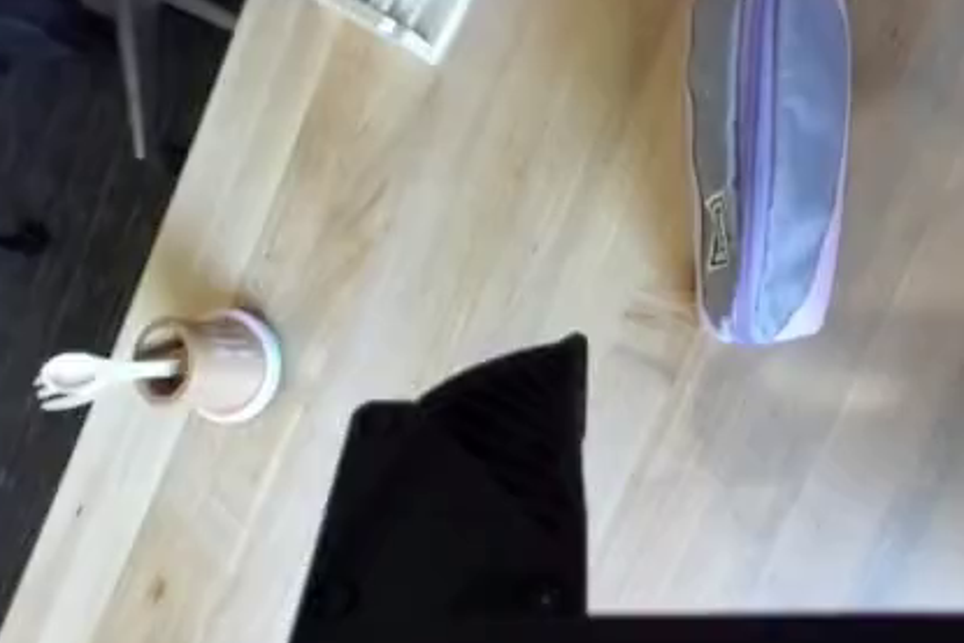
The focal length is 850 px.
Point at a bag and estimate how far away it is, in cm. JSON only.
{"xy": [770, 26], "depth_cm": 40.6}
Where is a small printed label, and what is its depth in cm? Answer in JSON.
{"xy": [718, 249], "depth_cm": 43.4}
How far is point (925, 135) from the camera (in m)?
0.467
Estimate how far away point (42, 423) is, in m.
1.777
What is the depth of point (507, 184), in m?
0.552
